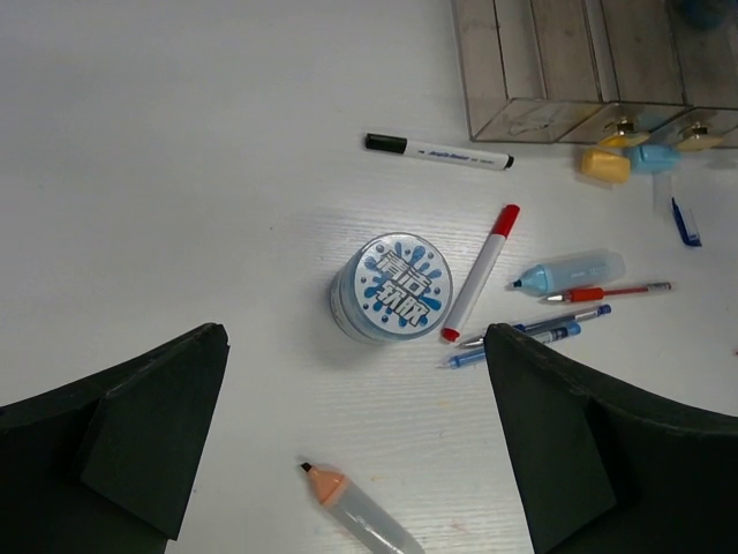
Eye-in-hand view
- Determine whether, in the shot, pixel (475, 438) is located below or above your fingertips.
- Pixel (475, 438) appears below the fingertips in the shot.
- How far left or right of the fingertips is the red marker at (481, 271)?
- Something like 9.0 cm right.
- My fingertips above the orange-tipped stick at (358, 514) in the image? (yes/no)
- Yes.
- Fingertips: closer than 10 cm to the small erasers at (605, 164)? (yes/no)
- No.
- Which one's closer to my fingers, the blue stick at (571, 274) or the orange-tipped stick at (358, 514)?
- The orange-tipped stick is the closer one.
